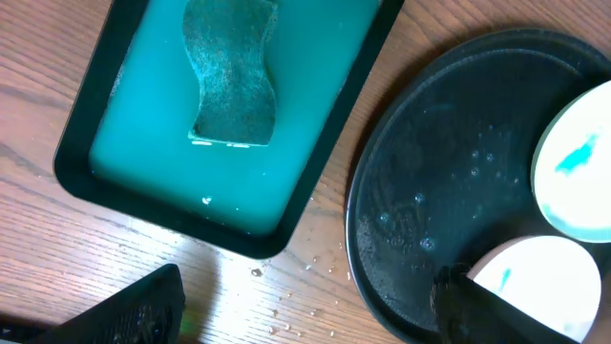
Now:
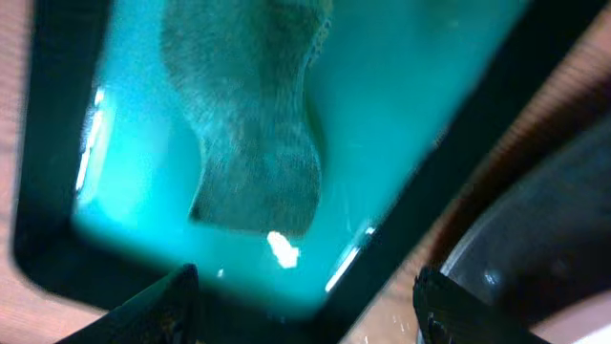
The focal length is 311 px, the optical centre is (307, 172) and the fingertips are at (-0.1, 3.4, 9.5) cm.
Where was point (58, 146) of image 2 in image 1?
[102, 85]
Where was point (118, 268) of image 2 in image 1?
[123, 193]
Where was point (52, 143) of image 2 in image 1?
[101, 81]
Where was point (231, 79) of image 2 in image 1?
[223, 40]
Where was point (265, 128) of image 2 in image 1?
[243, 71]
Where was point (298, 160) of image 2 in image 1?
[262, 93]
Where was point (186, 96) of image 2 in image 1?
[195, 51]
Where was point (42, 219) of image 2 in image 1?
[75, 144]
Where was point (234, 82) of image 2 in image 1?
[225, 42]
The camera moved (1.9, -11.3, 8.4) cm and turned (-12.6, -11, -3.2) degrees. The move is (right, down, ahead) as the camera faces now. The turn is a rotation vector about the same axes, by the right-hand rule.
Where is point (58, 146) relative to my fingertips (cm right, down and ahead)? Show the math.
Match in image 1: (102, 85)
Lens distortion: small
Corrected for the turn = (102, 85) rotated by (12.6, 11, 3.2) degrees = (172, 9)
Shift in y = 9 - 146 = -137 px
Pixels from centre = 9 - 172 = -163 px
Depth = (focal length × move down - pixels from centre × move ahead) / shift = (311 × (-11.3) - (-163) × 8.4) / (-137) = (-3514.3 - (-1369.2)) / (-137) = -2145.1 / (-137) = 15.7 cm
Right of the camera ≈ -12.8 cm
Down from the camera ≈ -1.3 cm
Offset = (right, down, depth) - fingertips = (-12.8, -1.3, 15.7) - (-0.1, 3.4, 9.5) = (-12.7, -4.7, 6.2) cm
Would the fingertips close on that exact spot? no
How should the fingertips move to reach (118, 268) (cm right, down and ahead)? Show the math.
Match in image 1: (123, 193)
Lens distortion: small
Corrected for the turn = (123, 193) rotated by (12.6, 11, 3.2) degrees = (196, 117)
Shift in y = 117 - 268 = -151 px
Pixels from centre = 117 - 172 = -55 px
Depth = (focal length × move down - pixels from centre × move ahead) / shift = (311 × (-11.3) - (-55) × 8.4) / (-151) = (-3514.3 - (-462)) / (-151) = -3052.3 / (-151) = 20.2 cm
Right of the camera = (x - centre x) × depth / focal length = (118 - 307) × 20.2 / 311 = -12.3 cm
Down from the camera = (y - centre y) × depth / focal length = (268 - 172) × 20.2 / 311 = 6.2 cm
Offset = (right, down, depth) - fingertips = (-12.3, 6.2, 20.2) - (-0.1, 3.4, 9.5) = (-12.2, 2.8, 10.7) cm
Would the fingertips close on that exact spot? no
